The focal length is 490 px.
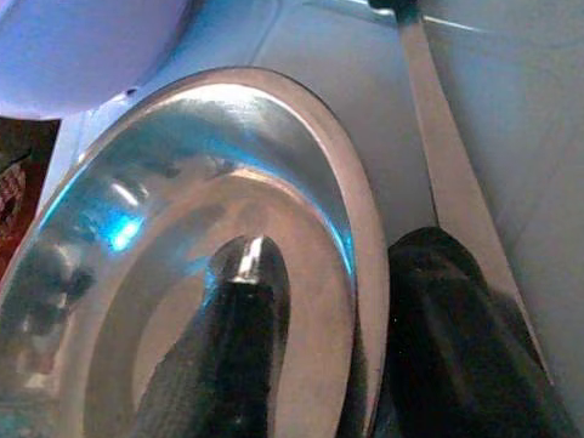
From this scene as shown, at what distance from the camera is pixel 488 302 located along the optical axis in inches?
2.87

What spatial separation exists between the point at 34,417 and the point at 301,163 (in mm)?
124

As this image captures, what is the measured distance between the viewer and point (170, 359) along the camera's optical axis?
2.67 inches

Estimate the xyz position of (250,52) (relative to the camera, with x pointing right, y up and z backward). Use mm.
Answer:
(-15, 61, -180)

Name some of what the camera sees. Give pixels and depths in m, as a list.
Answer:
- fork [426, 128]: 0.111 m

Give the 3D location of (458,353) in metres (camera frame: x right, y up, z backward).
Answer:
(0.021, -0.017, -0.063)

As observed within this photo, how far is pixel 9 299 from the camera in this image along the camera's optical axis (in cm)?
16.9

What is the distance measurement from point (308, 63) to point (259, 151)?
3.6 cm

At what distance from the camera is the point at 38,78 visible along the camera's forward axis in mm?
176

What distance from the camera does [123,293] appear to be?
0.580 ft

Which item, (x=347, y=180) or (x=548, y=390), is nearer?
(x=548, y=390)

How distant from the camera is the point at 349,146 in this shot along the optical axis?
0.309ft

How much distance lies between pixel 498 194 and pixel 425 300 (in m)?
0.039

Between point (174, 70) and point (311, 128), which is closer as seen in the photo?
point (311, 128)

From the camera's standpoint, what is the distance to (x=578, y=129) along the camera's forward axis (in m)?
0.096

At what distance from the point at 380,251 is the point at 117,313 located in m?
0.127

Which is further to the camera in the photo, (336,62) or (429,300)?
(336,62)

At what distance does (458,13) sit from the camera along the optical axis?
12.2 cm
